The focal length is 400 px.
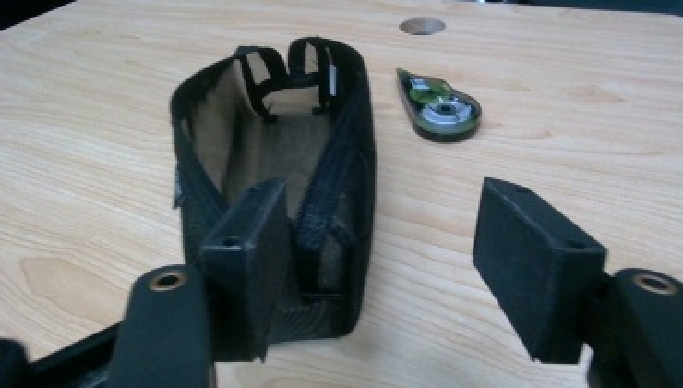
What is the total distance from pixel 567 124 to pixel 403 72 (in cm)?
13.2

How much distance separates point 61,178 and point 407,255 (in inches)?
10.03

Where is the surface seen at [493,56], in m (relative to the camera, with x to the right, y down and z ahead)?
(0.141, -0.128, 0.370)

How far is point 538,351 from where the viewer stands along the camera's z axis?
7.7 centimetres

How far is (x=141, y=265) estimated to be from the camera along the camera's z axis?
8.89 inches

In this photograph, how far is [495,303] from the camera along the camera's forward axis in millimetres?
190

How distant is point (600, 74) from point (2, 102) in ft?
1.799

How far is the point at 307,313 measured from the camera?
6.54 inches

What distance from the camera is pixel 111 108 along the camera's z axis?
0.361m

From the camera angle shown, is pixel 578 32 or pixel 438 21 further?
pixel 438 21

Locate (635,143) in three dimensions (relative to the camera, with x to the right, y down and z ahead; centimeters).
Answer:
(19.6, -3.4, 26.5)

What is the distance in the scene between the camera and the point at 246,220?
0.080 m

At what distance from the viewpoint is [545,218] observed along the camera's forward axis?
0.080 metres

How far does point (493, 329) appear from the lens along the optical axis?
0.181 m

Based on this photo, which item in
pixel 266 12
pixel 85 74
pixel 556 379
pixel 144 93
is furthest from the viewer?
pixel 266 12

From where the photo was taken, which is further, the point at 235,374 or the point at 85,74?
the point at 85,74

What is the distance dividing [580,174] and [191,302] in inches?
10.04

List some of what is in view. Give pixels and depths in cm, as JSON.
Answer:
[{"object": "pouch", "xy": [275, 156], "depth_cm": 28.7}, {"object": "tape dispenser", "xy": [438, 104], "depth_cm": 29.3}]
